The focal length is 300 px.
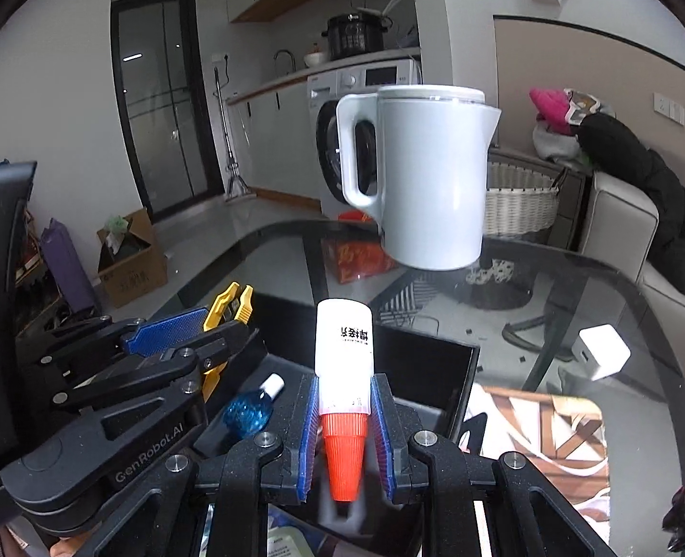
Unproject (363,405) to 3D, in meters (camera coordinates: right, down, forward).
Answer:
(0.008, 0.048, 0.105)

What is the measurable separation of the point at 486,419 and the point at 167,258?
72.56 inches

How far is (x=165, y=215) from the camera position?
6.800ft

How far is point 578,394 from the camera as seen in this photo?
17.8cm

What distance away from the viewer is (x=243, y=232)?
173.3 cm

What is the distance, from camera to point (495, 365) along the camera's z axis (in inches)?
8.75

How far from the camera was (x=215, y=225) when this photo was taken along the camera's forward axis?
6.323ft

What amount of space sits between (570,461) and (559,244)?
1.06m

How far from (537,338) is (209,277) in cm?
44.1

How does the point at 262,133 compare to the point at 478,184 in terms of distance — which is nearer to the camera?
the point at 478,184

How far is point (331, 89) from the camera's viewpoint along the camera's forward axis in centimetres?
115.0

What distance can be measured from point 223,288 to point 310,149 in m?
1.45

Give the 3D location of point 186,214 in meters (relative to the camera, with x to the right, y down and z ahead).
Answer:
(-1.289, -0.560, 2.167)

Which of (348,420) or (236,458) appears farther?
(348,420)

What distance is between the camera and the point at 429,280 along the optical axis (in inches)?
13.42

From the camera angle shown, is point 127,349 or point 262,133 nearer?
point 127,349

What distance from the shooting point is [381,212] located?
395 millimetres

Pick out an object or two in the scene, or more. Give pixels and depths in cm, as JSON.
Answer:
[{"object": "orange cap", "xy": [344, 456], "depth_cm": 9.4}, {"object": "patterned card", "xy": [536, 435], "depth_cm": 15.8}, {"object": "tray", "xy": [440, 377], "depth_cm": 16.9}]
